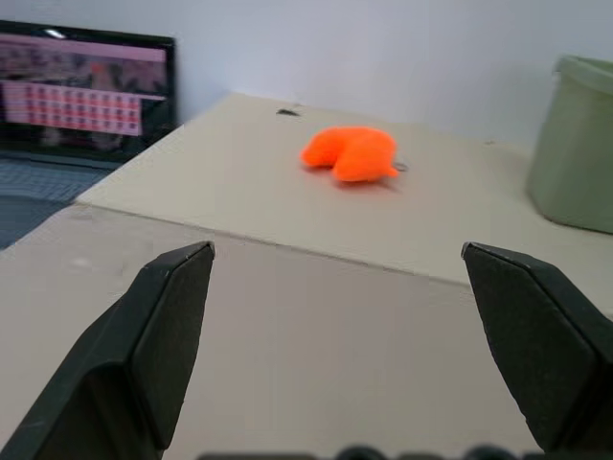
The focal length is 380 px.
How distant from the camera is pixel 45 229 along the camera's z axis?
28.9 cm

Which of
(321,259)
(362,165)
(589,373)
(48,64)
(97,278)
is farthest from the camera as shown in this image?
(48,64)

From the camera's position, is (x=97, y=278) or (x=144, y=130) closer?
(x=97, y=278)

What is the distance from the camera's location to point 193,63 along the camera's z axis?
633 millimetres

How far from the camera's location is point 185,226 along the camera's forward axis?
1.027ft

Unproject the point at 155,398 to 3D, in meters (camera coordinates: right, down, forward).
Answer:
(-0.026, 0.029, 0.064)

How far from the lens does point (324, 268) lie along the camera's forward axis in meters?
0.289

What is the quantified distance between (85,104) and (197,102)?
0.194 metres

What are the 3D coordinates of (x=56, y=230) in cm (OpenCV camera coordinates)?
(-19.5, 0.1, 29.0)

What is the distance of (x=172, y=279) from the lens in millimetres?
73

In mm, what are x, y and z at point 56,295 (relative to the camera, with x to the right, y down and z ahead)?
(-158, 42, 236)

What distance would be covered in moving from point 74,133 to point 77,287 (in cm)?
54.9

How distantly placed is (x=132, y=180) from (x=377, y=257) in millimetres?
244

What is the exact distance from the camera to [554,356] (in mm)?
68

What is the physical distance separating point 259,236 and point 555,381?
0.856 feet

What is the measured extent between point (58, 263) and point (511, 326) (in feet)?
0.923

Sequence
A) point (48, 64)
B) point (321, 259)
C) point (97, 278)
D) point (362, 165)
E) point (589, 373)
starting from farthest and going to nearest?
point (48, 64) → point (362, 165) → point (321, 259) → point (97, 278) → point (589, 373)

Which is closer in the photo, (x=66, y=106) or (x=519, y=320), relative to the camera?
(x=519, y=320)

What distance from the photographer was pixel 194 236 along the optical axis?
0.304 meters

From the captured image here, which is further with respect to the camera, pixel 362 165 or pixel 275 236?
pixel 362 165

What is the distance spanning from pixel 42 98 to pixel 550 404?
0.812 metres

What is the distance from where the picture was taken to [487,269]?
0.091 m

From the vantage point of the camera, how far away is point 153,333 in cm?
6.4
